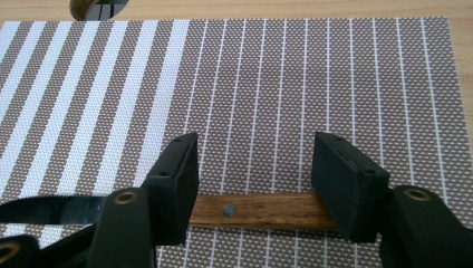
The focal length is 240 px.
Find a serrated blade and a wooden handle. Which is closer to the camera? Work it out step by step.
Serrated blade: at (50, 207), depth ≈ 13.0 cm
Wooden handle: at (262, 210), depth ≈ 10.8 cm
Depths: 10.8 < 13.0
Answer: wooden handle
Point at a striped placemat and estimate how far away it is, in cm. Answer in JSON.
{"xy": [251, 84], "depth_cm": 14.1}
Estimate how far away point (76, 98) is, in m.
0.154
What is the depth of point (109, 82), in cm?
15.5
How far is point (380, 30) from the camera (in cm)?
14.1
